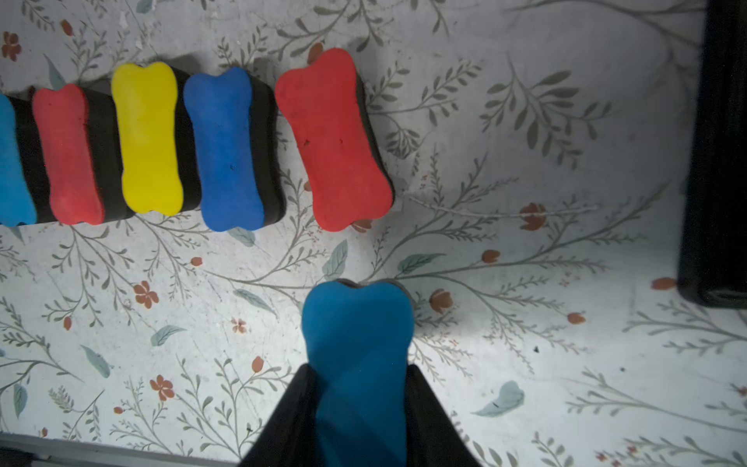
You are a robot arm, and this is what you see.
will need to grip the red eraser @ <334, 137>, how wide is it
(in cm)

approx. 3.3 centimeters

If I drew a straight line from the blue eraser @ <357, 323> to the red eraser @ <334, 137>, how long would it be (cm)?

approx. 7.3 centimeters

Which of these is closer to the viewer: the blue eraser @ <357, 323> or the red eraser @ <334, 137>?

the blue eraser

